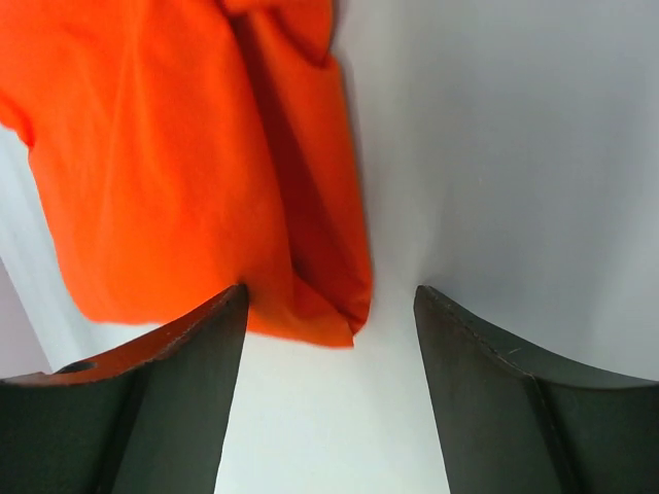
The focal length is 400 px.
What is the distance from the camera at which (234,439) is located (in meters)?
0.287

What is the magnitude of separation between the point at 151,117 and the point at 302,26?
6.6cm

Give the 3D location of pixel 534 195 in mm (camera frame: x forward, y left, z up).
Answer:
(119, -60, 16)

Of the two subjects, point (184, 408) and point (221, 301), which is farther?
point (221, 301)

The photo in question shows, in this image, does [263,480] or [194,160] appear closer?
[194,160]

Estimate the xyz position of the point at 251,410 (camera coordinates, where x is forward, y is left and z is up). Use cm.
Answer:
(25.8, 5.3, -10.3)

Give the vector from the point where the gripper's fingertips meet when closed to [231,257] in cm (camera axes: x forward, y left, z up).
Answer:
(0.3, 3.8, 1.4)

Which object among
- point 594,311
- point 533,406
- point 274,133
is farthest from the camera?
point 274,133

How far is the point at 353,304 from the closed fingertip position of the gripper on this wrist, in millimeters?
17

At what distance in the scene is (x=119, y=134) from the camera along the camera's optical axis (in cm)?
17.0

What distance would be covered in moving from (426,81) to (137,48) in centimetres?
10.7

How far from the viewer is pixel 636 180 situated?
10.4 cm

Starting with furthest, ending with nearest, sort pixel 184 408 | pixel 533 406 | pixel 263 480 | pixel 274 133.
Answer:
pixel 263 480 > pixel 274 133 > pixel 184 408 > pixel 533 406

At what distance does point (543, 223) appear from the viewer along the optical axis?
0.120 meters

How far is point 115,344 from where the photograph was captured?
0.369m

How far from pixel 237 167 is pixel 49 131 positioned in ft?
0.508

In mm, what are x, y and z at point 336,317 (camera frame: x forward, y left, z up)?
(161, -1, -27)

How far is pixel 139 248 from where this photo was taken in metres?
0.177

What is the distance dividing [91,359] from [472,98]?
0.121 meters

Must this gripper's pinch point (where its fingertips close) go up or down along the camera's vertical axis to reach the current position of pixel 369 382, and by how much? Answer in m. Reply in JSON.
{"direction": "down", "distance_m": 0.045}

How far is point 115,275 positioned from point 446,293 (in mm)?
154

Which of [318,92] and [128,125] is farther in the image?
[128,125]

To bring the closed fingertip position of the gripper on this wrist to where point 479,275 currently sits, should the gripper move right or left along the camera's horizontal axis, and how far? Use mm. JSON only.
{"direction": "right", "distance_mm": 51}

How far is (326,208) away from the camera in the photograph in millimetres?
154

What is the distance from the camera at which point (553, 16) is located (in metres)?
0.103

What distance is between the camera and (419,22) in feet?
0.404

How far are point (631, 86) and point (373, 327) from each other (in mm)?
120
